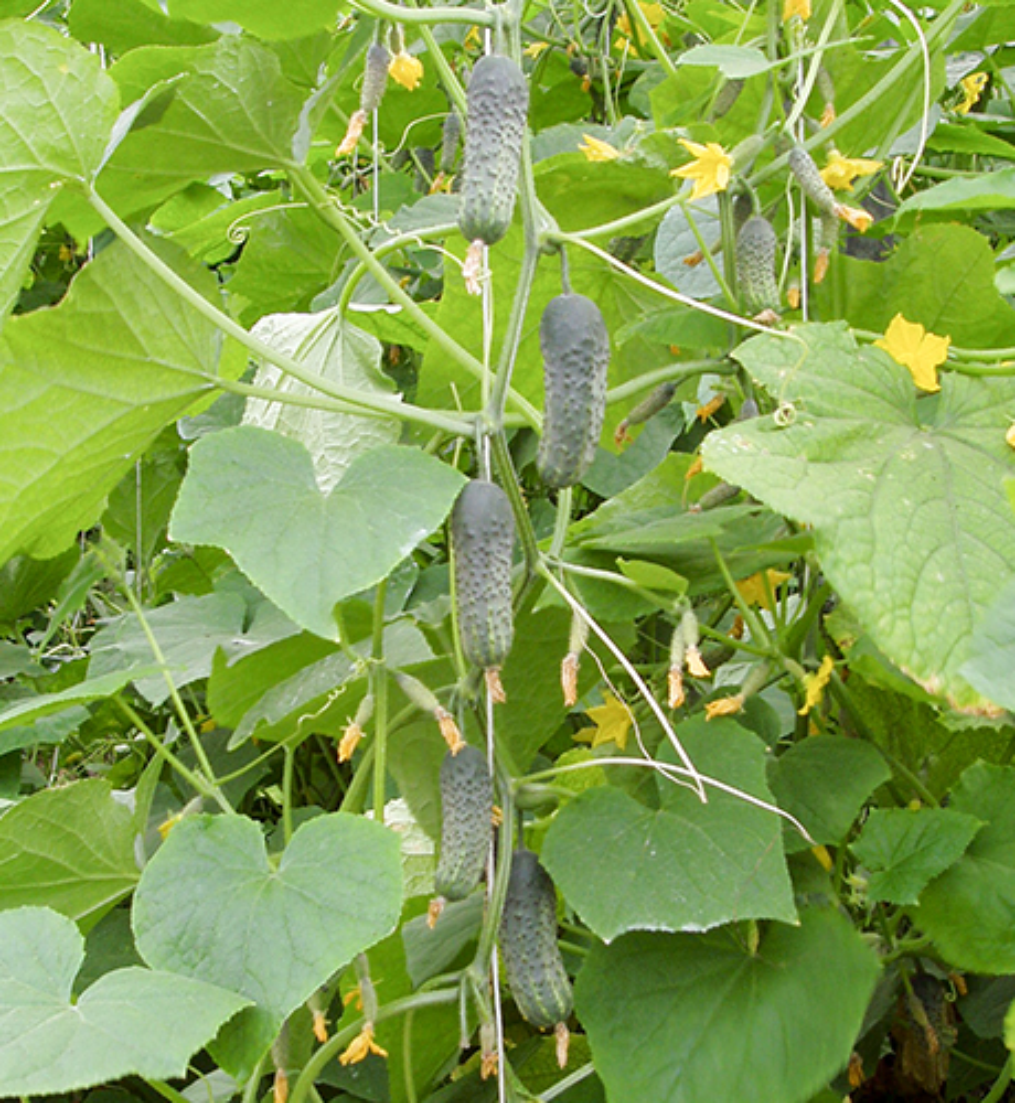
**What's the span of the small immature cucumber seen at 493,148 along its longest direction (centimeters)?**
9.5 cm.

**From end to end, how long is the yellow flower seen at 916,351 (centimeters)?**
4.7 cm.

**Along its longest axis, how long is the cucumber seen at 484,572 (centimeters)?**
10.5 cm.

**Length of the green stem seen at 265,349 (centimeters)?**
24.1 cm.

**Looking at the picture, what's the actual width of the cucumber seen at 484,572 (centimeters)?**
2.8 cm.

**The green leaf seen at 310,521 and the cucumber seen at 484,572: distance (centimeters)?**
9.3 cm.

